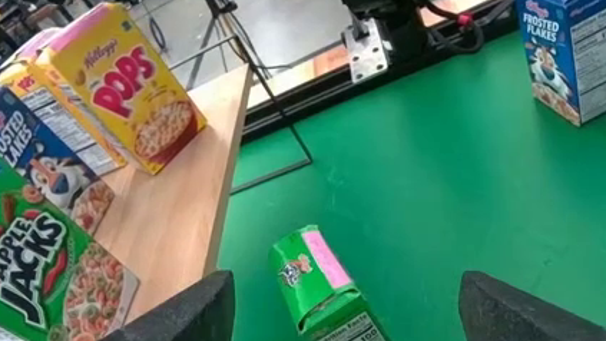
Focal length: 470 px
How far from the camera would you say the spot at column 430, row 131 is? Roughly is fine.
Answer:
About 52 centimetres
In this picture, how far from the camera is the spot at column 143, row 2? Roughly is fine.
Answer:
About 490 centimetres
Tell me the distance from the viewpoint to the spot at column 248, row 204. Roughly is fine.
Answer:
About 58 centimetres
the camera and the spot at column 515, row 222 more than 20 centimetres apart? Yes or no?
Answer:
Yes
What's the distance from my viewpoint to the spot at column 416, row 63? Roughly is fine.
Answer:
About 62 centimetres
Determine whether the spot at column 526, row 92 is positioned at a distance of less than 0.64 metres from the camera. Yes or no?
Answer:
Yes
